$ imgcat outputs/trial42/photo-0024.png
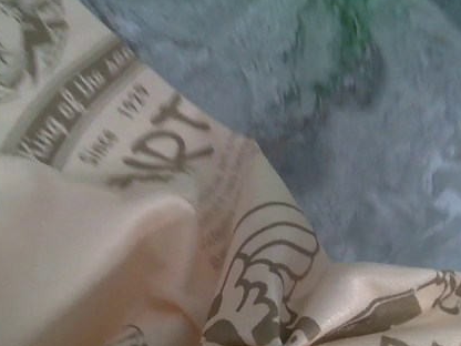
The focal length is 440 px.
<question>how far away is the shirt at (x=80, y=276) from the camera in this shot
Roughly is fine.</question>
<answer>14 cm</answer>
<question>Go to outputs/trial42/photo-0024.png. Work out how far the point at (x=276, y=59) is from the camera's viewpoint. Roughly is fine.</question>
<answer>26 cm</answer>
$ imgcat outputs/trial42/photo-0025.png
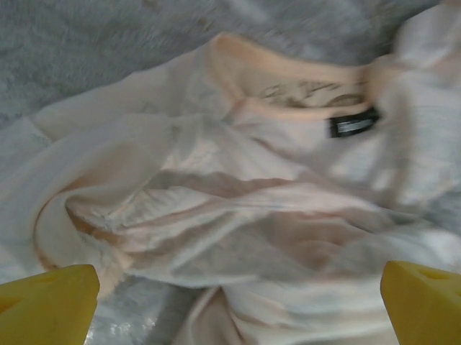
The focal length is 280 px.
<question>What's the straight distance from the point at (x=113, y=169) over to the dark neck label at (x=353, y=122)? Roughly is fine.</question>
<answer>18 cm</answer>
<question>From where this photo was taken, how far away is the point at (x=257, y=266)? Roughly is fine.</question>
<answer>16 cm</answer>
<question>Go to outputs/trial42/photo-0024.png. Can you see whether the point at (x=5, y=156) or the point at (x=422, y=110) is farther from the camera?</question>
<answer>The point at (x=422, y=110)</answer>
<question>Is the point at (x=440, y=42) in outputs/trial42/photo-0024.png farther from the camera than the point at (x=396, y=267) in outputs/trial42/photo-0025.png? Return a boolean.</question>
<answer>True</answer>
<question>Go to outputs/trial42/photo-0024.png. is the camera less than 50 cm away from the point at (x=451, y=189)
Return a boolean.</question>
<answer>True</answer>
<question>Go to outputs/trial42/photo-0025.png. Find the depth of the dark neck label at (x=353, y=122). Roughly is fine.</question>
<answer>22 cm</answer>
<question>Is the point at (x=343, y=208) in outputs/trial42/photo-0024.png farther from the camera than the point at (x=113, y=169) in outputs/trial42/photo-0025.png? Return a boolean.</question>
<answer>True</answer>
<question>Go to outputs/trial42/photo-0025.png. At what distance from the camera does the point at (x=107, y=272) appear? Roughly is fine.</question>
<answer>16 cm</answer>
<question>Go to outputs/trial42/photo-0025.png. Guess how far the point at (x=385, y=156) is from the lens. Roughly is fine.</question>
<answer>23 cm</answer>
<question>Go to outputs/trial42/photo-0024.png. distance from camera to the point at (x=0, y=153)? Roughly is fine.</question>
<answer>16 cm</answer>
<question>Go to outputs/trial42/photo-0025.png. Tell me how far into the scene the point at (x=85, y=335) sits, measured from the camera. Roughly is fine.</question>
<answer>9 cm</answer>
